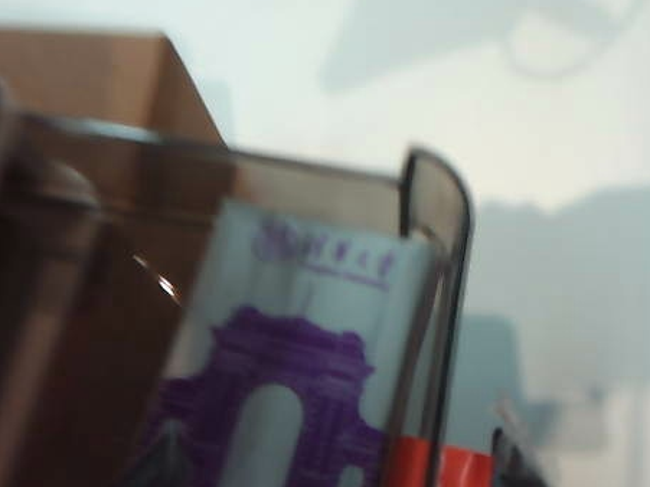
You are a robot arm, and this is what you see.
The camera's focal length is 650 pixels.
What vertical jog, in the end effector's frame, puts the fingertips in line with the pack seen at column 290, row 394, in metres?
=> down by 0.021 m
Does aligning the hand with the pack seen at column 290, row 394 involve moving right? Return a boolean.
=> false
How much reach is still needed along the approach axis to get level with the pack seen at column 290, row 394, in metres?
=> 0.032 m
